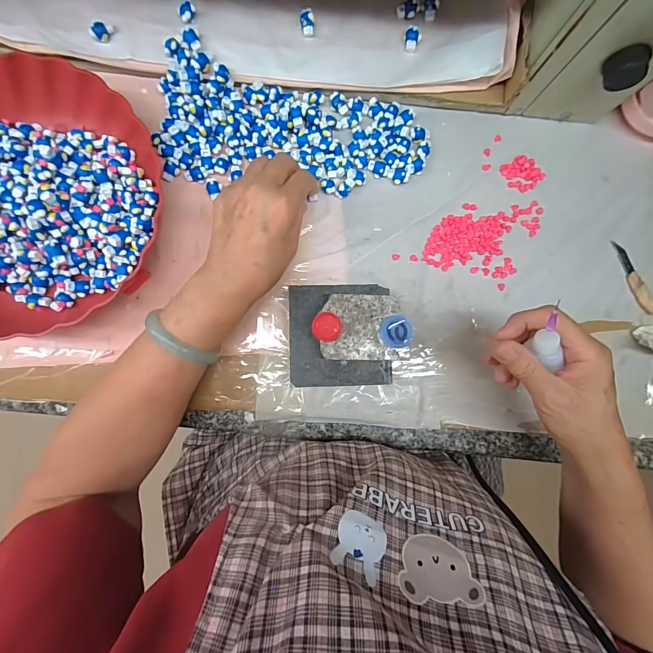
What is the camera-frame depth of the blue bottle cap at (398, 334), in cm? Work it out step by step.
Opposite edges: (396, 314), (396, 349)
True size across the line of sight ≈ 3.2 cm
Apparent size = 349 − 314 = 35 px
Focal length ≈ 330 px
Distance = focal length × true size ÷ apparent size = 330 × 3.2 ÷ 35 = 30.2 cm
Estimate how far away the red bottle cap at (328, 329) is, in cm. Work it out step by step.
Opposite edges: (311, 327), (342, 327)
True size across the line of sight ≈ 2.8 cm
Apparent size = 342 − 311 = 31 px
Distance = focal length × true size ÷ apparent size = 330 × 2.8 ÷ 31 = 29.8 cm
